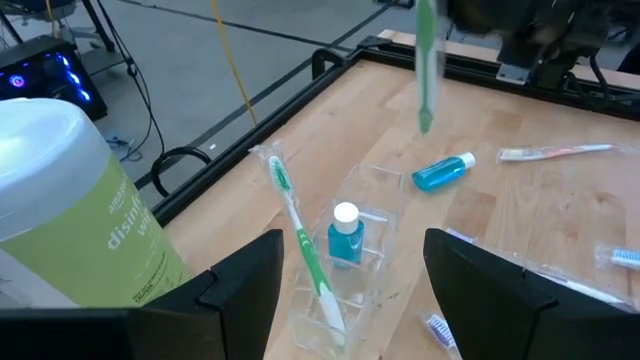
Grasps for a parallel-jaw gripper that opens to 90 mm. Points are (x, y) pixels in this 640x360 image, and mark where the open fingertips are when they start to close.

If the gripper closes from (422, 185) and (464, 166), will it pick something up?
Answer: No

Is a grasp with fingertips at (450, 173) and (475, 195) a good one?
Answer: No

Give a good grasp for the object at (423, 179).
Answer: [[429, 158], [460, 194]]

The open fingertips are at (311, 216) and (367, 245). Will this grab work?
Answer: No

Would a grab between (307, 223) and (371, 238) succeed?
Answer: No

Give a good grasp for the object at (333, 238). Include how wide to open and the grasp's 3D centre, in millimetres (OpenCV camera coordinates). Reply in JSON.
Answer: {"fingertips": [[319, 226], [373, 235]], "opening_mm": 55, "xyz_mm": [24, 49, 331]}

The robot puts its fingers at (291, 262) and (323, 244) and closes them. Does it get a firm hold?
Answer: Yes

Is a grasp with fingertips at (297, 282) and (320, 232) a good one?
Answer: No

